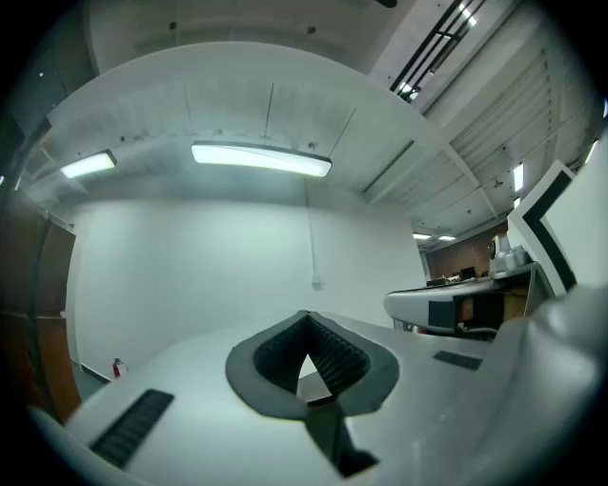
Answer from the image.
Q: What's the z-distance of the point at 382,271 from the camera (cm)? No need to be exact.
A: approx. 174 cm
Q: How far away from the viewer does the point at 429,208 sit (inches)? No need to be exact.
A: approx. 100 in
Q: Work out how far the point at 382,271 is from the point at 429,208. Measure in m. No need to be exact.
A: approx. 2.22 m
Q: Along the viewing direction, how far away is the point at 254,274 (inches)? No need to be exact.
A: approx. 50 in
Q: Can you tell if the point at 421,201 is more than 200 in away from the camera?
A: no
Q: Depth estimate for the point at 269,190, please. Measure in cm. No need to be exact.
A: approx. 164 cm
